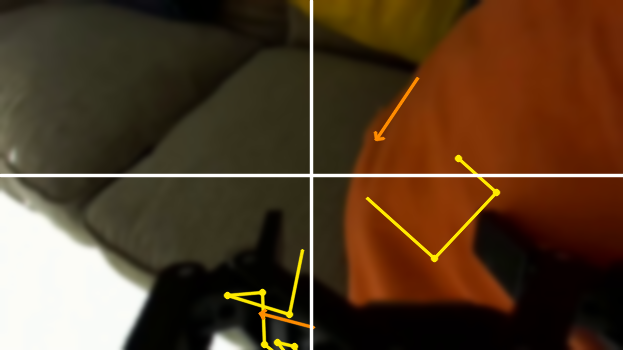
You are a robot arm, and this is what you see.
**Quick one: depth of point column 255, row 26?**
around 74.3 cm

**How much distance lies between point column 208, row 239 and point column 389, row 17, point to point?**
around 38.5 cm

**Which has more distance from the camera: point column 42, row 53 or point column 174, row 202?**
point column 42, row 53

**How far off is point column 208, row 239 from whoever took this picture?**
around 41.5 cm

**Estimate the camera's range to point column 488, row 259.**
around 14.8 cm

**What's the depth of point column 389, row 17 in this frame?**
around 50.0 cm

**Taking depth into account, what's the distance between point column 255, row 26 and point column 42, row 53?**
around 38.9 cm

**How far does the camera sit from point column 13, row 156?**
around 55.6 cm

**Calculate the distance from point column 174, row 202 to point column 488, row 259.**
around 39.4 cm

